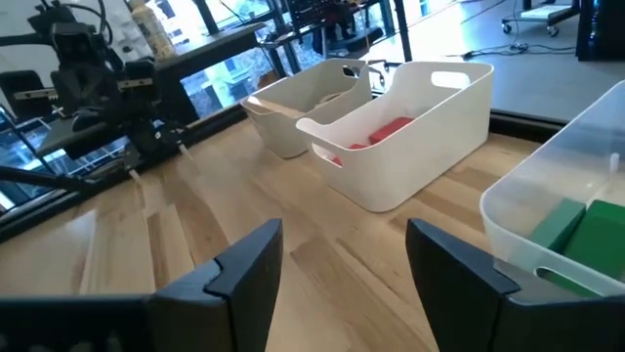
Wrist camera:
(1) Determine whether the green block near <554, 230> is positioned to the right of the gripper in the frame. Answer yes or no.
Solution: yes
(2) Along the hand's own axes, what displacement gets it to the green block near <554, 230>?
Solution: 15.1 centimeters to the right / 5.5 centimeters down / 9.4 centimeters forward
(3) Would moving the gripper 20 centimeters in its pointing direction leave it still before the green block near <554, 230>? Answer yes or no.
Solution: no
